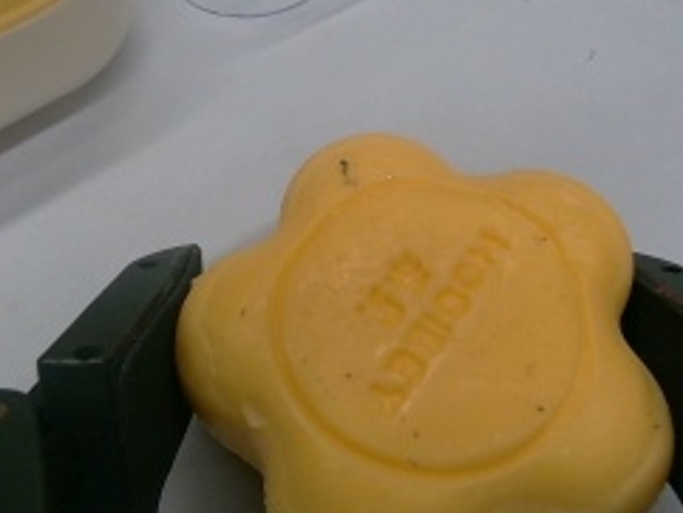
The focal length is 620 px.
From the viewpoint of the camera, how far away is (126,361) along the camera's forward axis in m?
0.068

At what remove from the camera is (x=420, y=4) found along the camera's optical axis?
0.478 ft

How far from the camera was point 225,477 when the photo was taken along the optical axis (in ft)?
0.336

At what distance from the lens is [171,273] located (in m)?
0.085

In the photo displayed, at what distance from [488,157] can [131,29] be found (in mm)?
89

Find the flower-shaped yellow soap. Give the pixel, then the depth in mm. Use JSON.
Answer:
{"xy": [426, 367], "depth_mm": 66}

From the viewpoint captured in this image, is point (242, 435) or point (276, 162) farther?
point (276, 162)

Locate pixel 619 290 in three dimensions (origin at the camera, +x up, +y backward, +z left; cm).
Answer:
(-0.4, -7.8, -3.5)

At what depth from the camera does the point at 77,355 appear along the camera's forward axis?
6.7cm

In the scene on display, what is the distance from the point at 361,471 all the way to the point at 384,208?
0.097 ft

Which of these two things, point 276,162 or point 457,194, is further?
point 276,162

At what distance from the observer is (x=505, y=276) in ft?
0.229

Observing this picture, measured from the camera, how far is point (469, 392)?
2.57 inches

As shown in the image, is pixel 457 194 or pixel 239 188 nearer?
pixel 457 194

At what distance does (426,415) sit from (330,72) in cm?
9.5

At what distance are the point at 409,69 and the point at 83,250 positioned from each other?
7.9 cm

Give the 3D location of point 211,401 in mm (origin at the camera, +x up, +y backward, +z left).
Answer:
(-17, -73, 15)

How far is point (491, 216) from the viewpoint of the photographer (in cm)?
7.2
